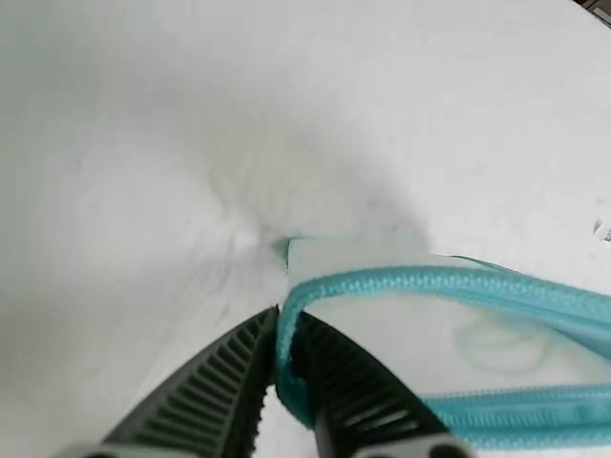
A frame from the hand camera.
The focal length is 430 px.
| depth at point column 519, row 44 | 34.1 cm |
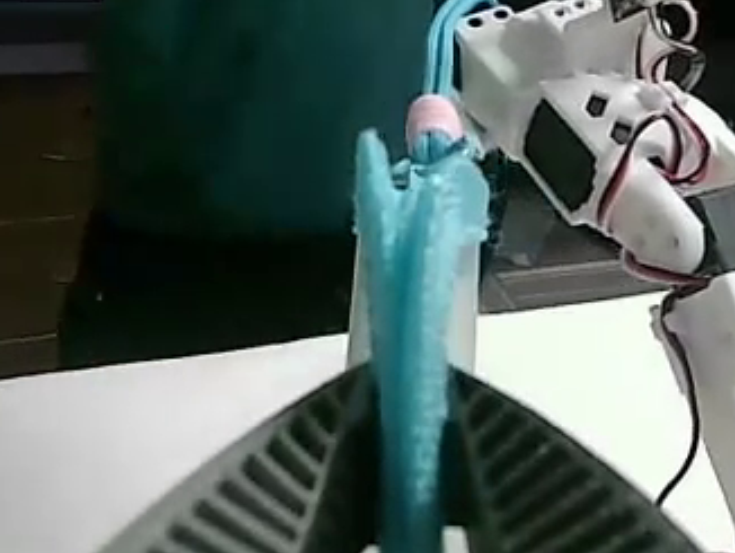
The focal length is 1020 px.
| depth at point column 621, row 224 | 37.4 cm |
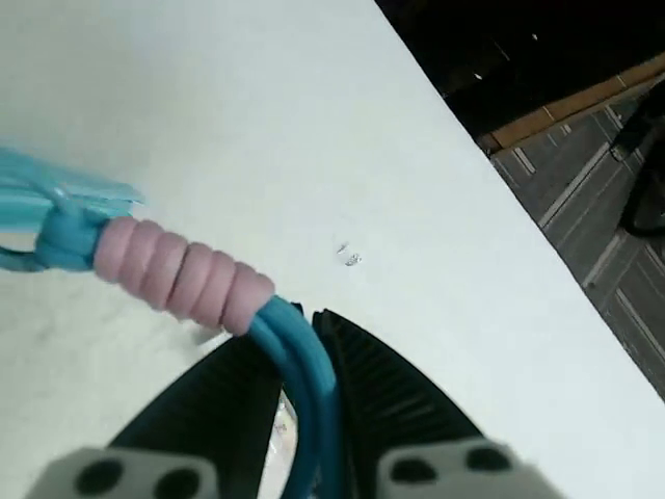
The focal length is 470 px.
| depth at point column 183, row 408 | 9.2 cm |
